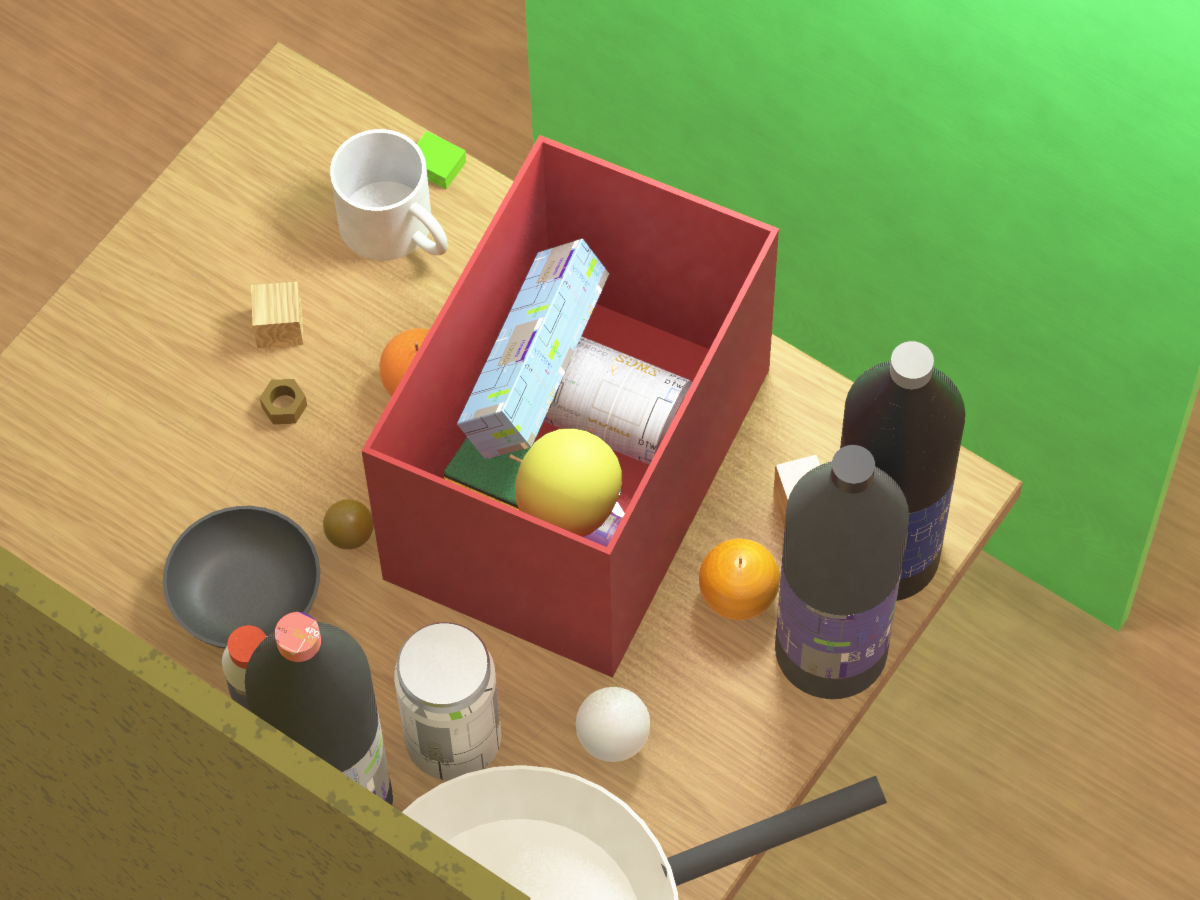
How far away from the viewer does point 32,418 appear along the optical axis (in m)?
2.676

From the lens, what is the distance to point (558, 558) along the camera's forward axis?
7.927ft

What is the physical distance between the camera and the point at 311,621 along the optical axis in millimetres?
2248

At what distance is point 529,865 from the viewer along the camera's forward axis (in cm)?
249.0

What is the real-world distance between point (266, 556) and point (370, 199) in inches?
13.30

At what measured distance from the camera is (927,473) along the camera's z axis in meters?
2.402

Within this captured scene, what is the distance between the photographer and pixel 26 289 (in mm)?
3813

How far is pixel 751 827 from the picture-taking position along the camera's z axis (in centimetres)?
244.8

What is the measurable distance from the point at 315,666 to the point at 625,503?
43.9 centimetres

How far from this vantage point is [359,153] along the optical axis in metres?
2.724

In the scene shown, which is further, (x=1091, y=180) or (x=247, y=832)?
(x=1091, y=180)

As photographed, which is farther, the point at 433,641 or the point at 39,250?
the point at 39,250

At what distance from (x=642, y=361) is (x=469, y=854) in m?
0.419

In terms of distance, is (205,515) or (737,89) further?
(737,89)

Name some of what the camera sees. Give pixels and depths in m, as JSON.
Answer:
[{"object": "nut", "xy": [282, 390], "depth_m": 2.676}, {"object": "jar", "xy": [448, 700], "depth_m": 2.403}]

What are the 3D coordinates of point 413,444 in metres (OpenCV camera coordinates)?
(-0.142, -0.004, 2.520)

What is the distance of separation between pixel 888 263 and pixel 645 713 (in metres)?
0.894

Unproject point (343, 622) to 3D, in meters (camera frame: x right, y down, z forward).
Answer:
(-0.201, 0.135, 2.589)
